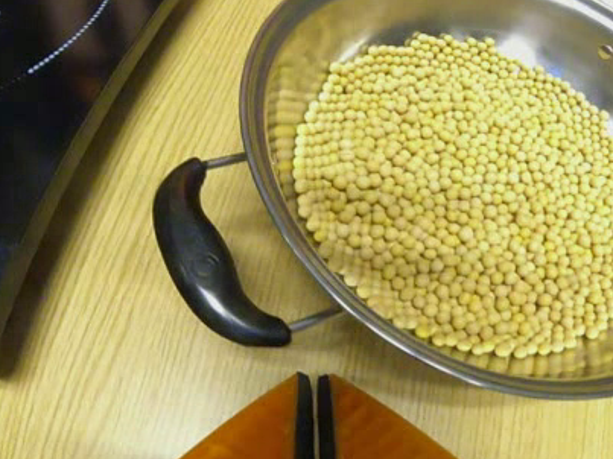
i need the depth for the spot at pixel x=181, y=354 Approx. 20.4 cm.
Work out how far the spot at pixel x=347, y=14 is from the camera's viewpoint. Approx. 25.1 cm.
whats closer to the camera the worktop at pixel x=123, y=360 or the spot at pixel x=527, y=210 The worktop at pixel x=123, y=360.
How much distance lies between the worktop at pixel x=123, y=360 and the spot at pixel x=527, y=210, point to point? Approx. 21.2 cm.
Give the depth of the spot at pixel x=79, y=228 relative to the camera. Approx. 23.0 cm.
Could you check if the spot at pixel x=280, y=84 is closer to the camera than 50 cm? Yes.
